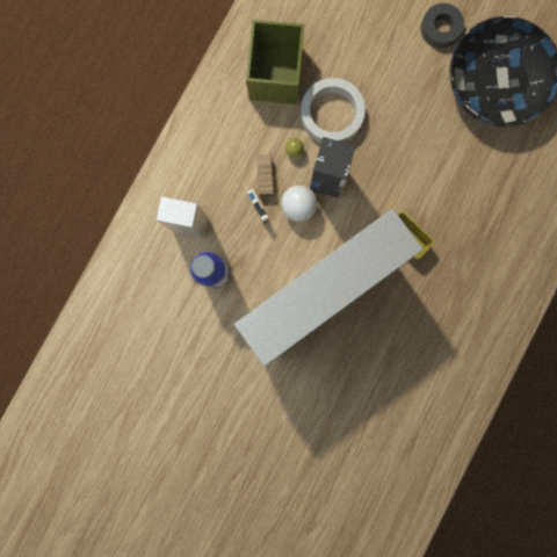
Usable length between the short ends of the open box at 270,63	8.8 centimeters
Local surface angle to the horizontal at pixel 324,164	0°
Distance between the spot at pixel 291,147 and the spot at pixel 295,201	9.5 centimeters
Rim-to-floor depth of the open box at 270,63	7.0 centimeters
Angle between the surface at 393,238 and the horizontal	0°
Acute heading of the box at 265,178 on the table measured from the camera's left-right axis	86°
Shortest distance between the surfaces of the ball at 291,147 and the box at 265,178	2.5 centimeters
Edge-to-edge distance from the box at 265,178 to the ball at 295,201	1.7 centimeters
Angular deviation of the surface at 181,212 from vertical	90°
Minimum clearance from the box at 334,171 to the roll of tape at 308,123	3.0 centimeters
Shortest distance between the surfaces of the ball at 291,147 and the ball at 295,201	5.0 centimeters
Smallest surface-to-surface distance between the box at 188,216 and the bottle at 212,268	3.5 centimeters
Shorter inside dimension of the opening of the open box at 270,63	7.2 centimeters
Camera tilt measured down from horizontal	86°
